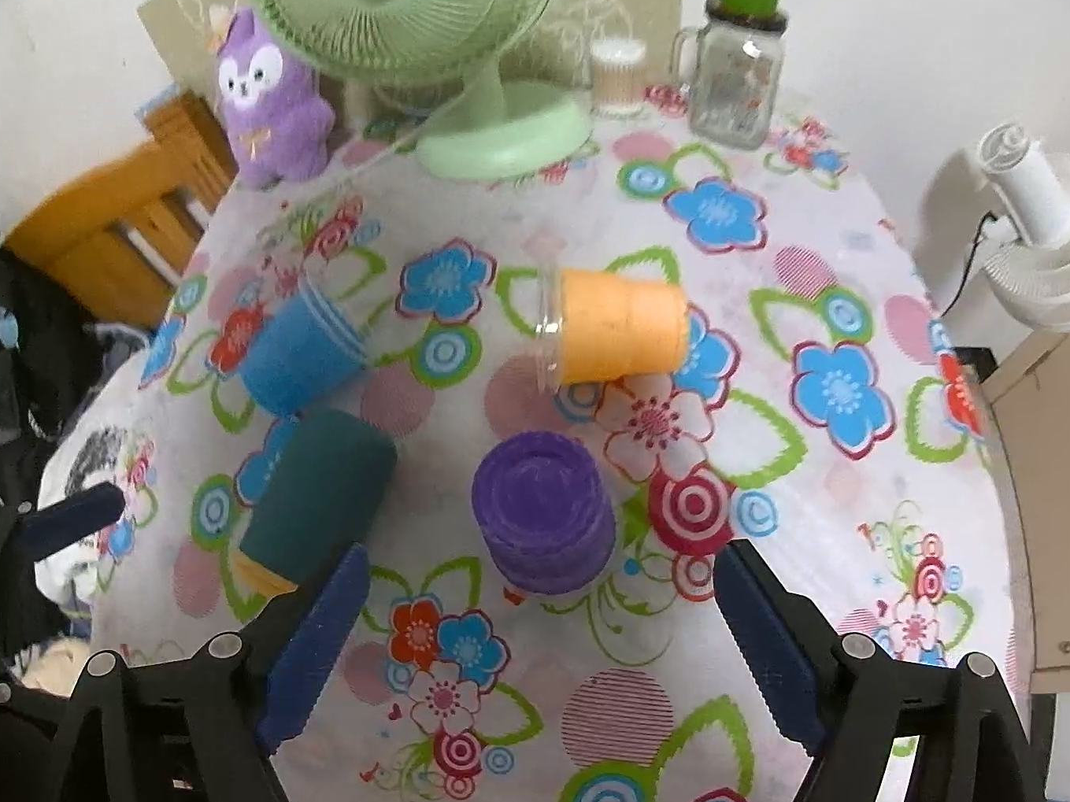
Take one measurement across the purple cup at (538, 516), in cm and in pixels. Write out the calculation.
Physical size ≈ 5.3 cm
Endpoints: (484, 539), (606, 488)
Apparent size = √((606 − 484)² + (539 − 488)²) = 132 px
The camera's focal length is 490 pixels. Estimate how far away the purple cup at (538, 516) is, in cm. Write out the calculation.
Depth = focal length × physical size / apparent size = 490 × 5.3 / 132 = 19.7 cm
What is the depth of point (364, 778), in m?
0.205
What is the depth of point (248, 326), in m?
0.357
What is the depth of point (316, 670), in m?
0.080
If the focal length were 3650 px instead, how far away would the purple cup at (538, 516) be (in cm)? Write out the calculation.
Depth = focal length × physical size / apparent size = 3650 × 5.3 / 132 = 146.6 cm
